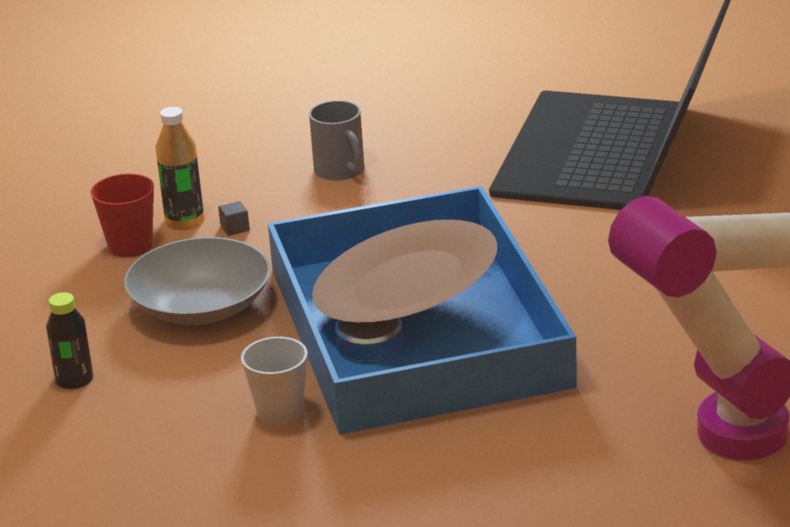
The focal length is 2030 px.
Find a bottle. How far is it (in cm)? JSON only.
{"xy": [178, 173], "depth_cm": 283.3}
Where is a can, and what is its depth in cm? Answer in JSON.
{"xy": [369, 339], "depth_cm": 254.3}
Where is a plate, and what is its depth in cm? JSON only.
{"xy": [404, 271], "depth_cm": 265.0}
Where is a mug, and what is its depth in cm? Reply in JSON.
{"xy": [336, 140], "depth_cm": 294.6}
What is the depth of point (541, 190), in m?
2.896
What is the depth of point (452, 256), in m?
2.647
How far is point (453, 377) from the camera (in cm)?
243.8
